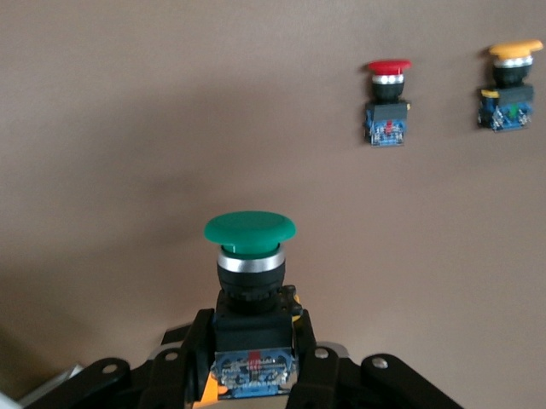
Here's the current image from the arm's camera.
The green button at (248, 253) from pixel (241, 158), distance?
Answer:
22.7 cm
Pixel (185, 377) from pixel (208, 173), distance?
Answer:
26.6 cm
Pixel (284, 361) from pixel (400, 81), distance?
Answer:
26.1 cm
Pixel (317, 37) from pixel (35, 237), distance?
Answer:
37.7 cm
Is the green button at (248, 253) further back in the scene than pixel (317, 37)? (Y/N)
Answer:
N
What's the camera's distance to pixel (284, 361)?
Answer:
The depth is 13.8 cm.
